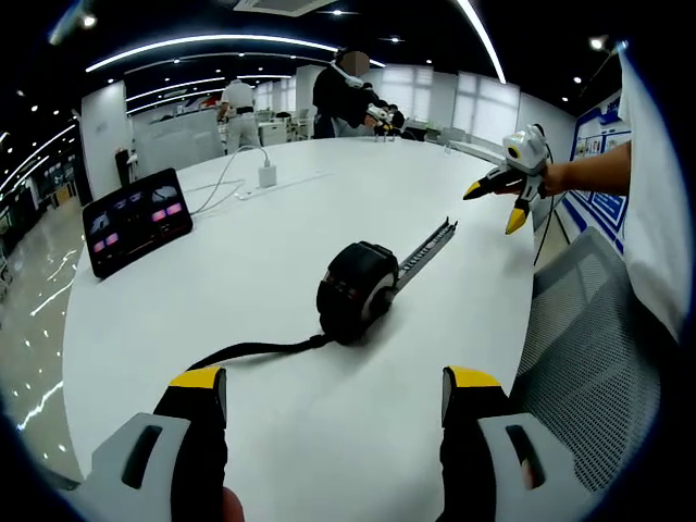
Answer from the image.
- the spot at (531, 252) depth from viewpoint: 377 millimeters
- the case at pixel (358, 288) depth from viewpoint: 178 millimeters
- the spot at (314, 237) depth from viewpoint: 361 millimeters
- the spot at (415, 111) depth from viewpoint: 4533 millimeters
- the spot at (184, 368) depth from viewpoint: 170 millimeters
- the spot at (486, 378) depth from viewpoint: 84 millimeters
